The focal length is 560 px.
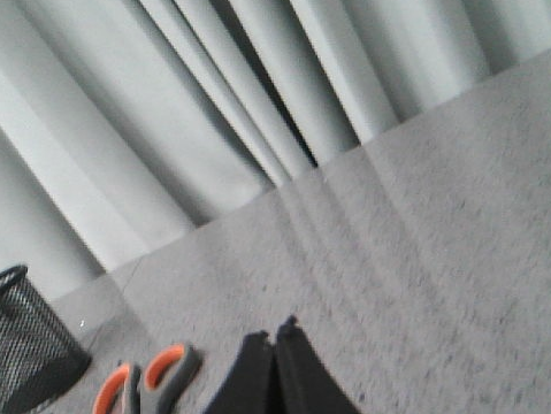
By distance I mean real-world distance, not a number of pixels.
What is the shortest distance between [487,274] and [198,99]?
46.1 cm

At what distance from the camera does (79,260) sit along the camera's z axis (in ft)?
2.396

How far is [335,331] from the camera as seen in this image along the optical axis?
0.321m

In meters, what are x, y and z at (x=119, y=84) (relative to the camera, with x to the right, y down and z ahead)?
(-0.187, -0.146, 0.679)

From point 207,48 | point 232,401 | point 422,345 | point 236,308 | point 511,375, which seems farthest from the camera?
point 207,48

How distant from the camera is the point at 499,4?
625 mm

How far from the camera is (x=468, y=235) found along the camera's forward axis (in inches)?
13.47

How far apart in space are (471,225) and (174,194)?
0.439 metres

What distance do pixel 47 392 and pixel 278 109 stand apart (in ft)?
1.324

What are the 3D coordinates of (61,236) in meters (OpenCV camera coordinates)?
(-0.274, 0.038, 0.723)

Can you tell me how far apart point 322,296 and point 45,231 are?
0.475 m

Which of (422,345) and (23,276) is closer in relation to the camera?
(422,345)

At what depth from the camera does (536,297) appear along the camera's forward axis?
0.857 feet

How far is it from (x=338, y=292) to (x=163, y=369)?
136mm

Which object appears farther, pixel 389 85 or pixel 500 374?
pixel 389 85

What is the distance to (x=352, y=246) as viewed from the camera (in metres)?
0.414

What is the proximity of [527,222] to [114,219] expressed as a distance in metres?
0.500

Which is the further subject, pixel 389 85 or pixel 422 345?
pixel 389 85

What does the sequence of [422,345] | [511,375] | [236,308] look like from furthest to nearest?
[236,308] → [422,345] → [511,375]

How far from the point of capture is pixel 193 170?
0.710 metres

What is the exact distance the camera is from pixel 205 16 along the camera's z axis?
2.081ft

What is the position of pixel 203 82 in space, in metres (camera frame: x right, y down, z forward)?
(-0.084, -0.144, 0.655)

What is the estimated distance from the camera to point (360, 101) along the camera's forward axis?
25.76 inches
